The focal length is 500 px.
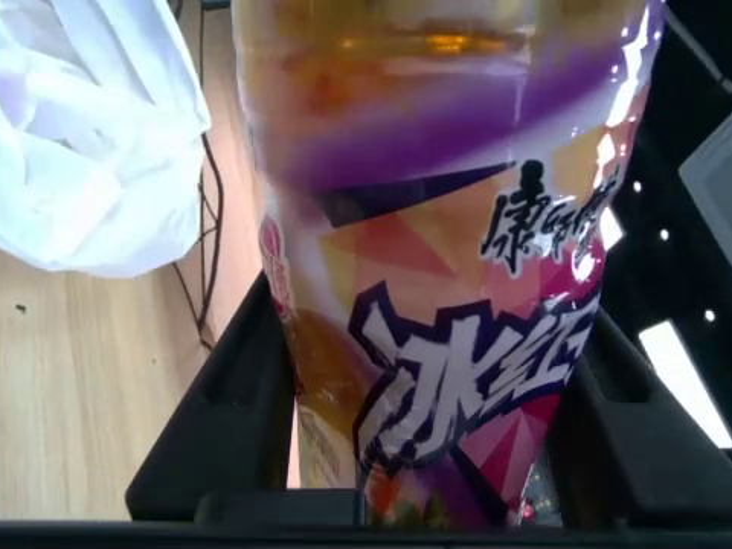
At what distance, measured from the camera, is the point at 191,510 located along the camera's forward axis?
6.4 centimetres

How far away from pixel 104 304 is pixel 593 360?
1.078 feet

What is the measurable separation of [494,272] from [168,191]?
0.298 meters

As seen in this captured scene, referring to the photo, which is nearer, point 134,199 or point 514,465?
point 514,465

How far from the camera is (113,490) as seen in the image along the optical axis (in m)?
0.277

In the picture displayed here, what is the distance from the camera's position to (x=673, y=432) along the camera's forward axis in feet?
0.239

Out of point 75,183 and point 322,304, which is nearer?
point 322,304

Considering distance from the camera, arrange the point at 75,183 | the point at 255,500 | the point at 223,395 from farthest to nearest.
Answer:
the point at 75,183, the point at 223,395, the point at 255,500

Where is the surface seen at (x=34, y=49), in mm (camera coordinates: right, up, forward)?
(-225, 153, 341)

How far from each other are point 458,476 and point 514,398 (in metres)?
0.018

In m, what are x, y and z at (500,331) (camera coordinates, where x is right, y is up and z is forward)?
(0.019, -0.008, 0.070)

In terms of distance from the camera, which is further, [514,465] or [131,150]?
[131,150]

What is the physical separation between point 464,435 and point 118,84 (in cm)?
41.8

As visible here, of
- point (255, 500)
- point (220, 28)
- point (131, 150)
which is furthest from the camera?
point (220, 28)

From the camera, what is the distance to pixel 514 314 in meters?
0.069

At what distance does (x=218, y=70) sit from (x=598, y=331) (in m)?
0.701

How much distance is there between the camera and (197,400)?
0.265 feet

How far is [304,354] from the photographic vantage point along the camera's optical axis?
0.084 m

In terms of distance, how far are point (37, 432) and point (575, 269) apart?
0.849 feet

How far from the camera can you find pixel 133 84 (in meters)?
0.394

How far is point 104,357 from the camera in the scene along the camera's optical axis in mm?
313

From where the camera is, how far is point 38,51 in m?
0.344

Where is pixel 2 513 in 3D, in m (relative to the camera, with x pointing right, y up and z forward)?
(-0.147, -0.097, 0.203)
